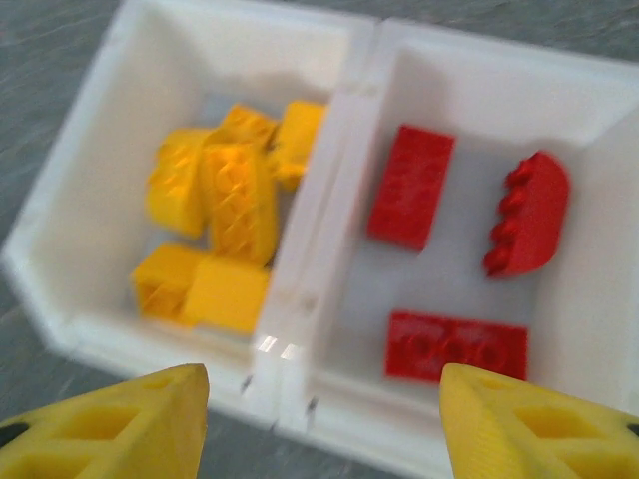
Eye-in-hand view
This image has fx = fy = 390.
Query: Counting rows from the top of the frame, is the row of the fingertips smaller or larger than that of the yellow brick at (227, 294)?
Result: Larger
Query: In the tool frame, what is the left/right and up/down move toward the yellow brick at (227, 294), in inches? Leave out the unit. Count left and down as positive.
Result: [1.9, 1.4]
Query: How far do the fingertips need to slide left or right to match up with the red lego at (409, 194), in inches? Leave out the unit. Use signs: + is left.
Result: -1.7
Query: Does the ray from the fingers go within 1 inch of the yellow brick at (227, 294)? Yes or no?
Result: No
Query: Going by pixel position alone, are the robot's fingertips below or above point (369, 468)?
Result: Above
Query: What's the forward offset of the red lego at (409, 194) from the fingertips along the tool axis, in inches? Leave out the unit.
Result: 4.8
